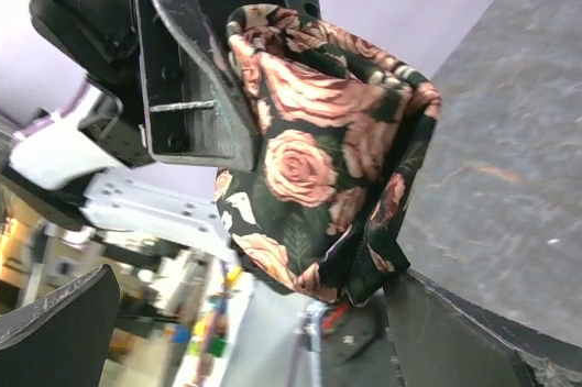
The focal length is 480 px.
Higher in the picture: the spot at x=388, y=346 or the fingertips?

The fingertips are higher in the picture.

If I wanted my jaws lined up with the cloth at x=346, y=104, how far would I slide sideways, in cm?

My estimate is 2.5 cm to the right.

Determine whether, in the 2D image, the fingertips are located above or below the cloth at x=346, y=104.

The fingertips appear below the cloth at x=346, y=104 in the 2D image.

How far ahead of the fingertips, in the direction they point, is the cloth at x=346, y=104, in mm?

Approximately 20 mm.

